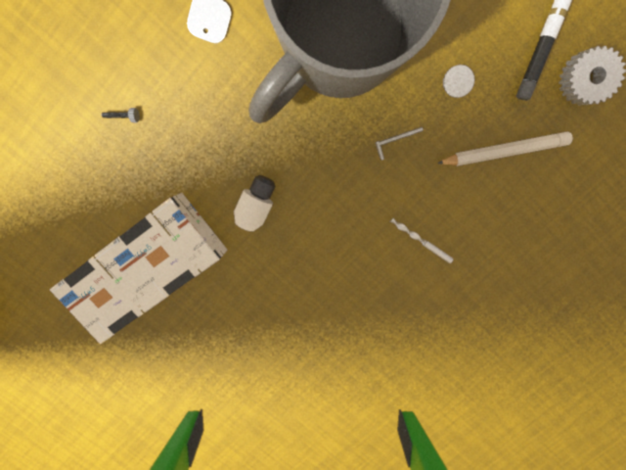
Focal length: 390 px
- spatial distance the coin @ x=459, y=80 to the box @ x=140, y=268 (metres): 0.25
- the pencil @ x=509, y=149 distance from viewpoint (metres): 0.26
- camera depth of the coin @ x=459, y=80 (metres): 0.26
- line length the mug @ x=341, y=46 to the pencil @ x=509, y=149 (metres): 0.13
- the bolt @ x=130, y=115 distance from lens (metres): 0.26
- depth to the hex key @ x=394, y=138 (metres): 0.27
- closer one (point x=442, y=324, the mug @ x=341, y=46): mug @ x=341, y=46
